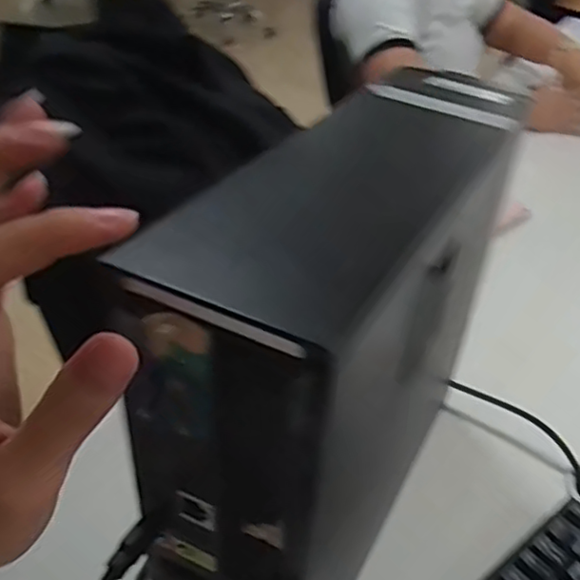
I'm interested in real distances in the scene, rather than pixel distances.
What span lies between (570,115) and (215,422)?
117.7 centimetres

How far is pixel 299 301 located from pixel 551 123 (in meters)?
1.107

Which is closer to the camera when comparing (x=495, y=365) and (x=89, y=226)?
(x=89, y=226)

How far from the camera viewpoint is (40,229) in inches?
7.57

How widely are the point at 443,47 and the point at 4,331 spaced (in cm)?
118.9

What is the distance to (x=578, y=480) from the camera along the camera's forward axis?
20.43 inches

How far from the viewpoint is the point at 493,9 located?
4.529ft

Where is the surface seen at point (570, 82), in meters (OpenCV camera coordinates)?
(0.526, -0.387, 1.185)

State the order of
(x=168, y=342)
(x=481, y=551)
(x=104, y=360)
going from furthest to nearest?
(x=481, y=551) → (x=168, y=342) → (x=104, y=360)

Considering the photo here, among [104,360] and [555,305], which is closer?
[104,360]

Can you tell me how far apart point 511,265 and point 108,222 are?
2.369ft

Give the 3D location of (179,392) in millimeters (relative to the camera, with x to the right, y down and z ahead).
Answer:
(-42, 39, 243)

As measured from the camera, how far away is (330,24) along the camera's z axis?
1269 mm

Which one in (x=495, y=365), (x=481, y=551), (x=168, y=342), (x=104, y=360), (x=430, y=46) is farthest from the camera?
(x=430, y=46)

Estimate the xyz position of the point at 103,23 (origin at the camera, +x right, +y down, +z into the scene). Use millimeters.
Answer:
(-220, -315, 804)

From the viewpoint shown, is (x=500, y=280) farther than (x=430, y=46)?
No

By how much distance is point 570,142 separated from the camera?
41.98 inches

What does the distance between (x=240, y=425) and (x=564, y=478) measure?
1.301 ft

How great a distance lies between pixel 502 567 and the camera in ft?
1.413

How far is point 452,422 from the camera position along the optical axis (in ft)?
1.886

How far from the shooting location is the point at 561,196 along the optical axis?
92.6cm

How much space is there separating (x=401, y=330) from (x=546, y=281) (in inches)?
24.29

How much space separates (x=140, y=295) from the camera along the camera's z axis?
0.748 feet
